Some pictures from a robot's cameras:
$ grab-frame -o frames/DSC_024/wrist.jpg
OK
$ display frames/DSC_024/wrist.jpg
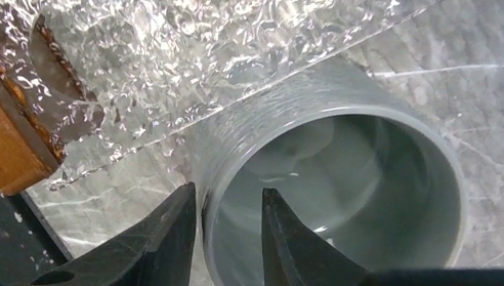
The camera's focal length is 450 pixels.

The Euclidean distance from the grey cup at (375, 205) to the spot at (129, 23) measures 0.12 m.
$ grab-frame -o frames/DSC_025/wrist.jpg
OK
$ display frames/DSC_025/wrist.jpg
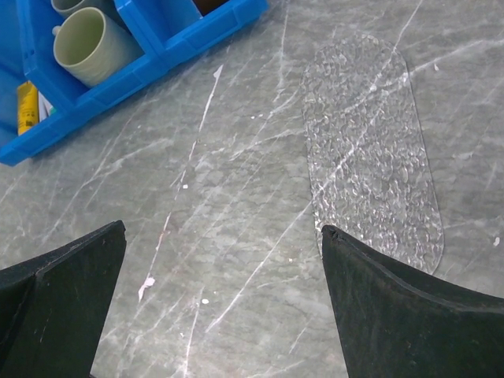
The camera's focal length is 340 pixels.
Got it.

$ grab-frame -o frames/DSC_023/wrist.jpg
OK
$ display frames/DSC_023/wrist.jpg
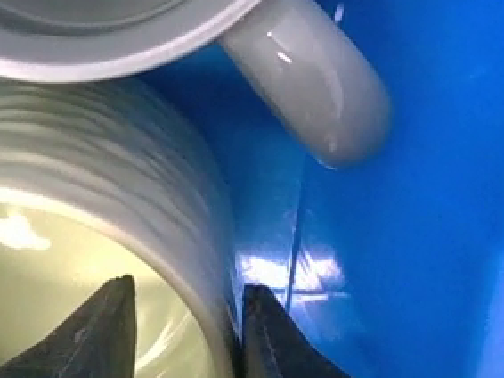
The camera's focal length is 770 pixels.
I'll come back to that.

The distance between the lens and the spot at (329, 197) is 0.20 m.
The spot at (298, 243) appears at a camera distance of 0.22 m.
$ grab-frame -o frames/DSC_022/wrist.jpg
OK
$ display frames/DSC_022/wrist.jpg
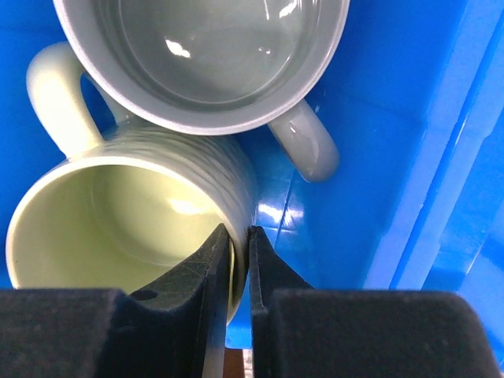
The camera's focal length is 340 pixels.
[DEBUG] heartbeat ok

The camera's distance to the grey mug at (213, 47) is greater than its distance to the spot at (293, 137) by 0.05 m.
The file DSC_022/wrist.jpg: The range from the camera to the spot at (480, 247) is 0.25 m.
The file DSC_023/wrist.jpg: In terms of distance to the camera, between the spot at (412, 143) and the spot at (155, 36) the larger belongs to the spot at (412, 143).
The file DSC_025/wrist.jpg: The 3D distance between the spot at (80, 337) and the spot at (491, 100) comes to 0.40 m.
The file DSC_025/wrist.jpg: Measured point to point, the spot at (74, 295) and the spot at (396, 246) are 0.31 m apart.
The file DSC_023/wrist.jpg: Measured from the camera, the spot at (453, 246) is 0.13 m away.
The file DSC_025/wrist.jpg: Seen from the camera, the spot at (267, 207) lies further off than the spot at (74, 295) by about 0.29 m.
